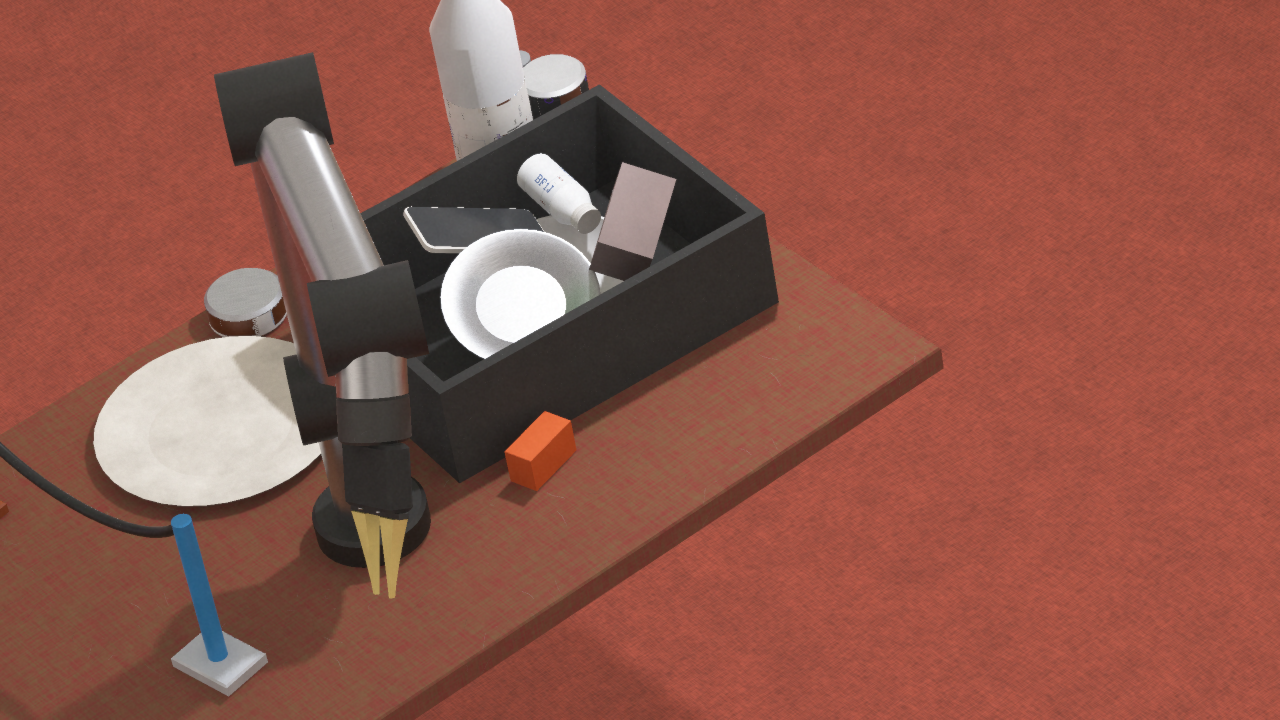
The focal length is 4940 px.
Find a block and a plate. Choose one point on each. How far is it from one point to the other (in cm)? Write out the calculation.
Block: at (540, 450), depth ≈ 492.2 cm
Plate: at (204, 424), depth ≈ 508.3 cm
Gap in the image plane ≈ 35.0 cm
Depth gap = 508.3 - 492.2 = 16.1 cm
Straight-line distance = √(gap in the image plane² + depth gap²) = √(35.0² + 16.1²) = 38.5 cm
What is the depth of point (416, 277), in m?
5.196
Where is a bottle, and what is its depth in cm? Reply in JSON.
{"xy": [558, 193], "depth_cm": 513.9}
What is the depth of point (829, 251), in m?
6.446
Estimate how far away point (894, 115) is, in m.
6.643
